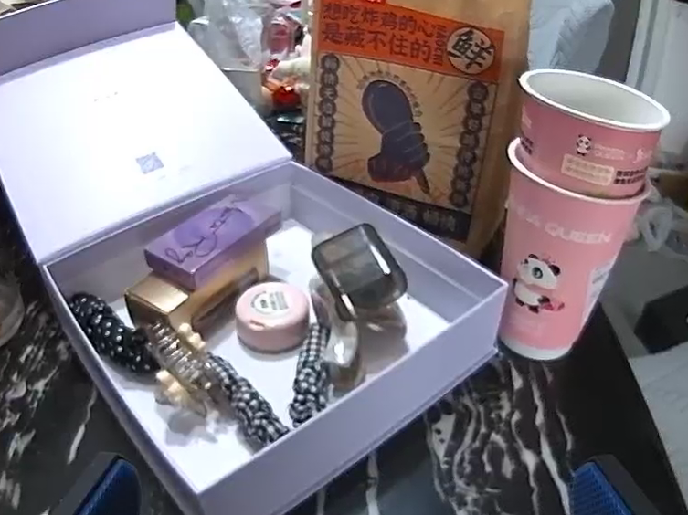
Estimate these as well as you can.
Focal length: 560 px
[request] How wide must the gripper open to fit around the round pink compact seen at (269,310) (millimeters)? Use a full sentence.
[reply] The breadth of the round pink compact seen at (269,310) is about 47 mm.
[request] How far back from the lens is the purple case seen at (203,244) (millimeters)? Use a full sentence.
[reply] Looking through the camera, the purple case seen at (203,244) is about 359 mm away.
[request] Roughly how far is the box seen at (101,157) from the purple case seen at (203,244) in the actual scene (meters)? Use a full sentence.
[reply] The box seen at (101,157) and the purple case seen at (203,244) are 0.127 m apart.
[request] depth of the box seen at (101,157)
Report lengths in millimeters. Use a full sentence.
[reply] The estimated depth of the box seen at (101,157) from the camera is 396 mm.
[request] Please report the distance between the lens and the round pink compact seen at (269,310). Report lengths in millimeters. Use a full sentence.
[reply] The camera sees the round pink compact seen at (269,310) at a depth of 360 mm.
